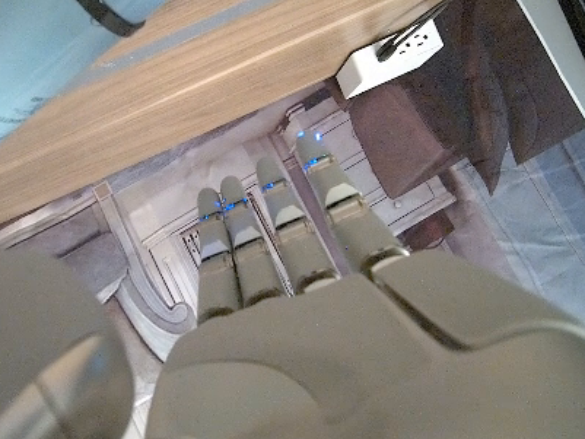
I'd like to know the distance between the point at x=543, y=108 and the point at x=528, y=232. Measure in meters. 0.190
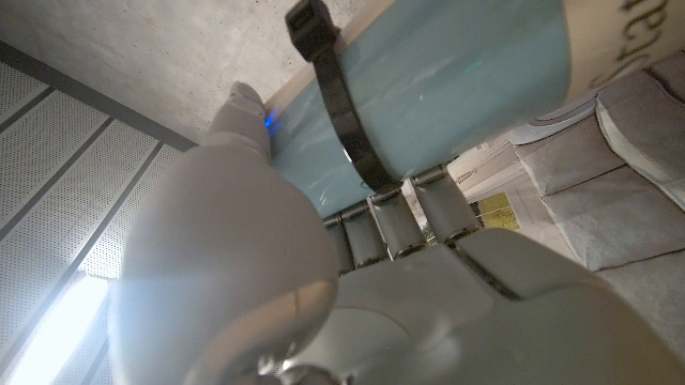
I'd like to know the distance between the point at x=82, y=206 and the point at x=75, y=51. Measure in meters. 0.560
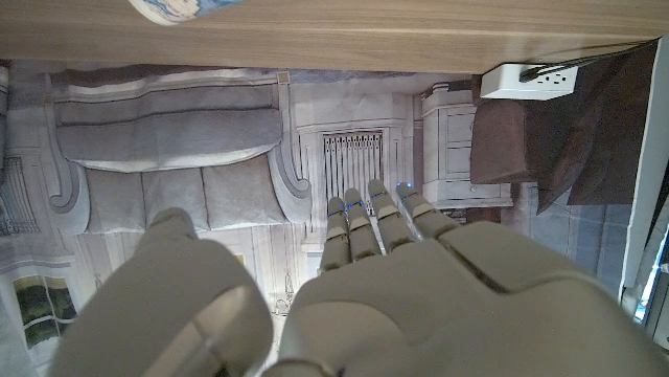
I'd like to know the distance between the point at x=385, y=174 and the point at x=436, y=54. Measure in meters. 0.231
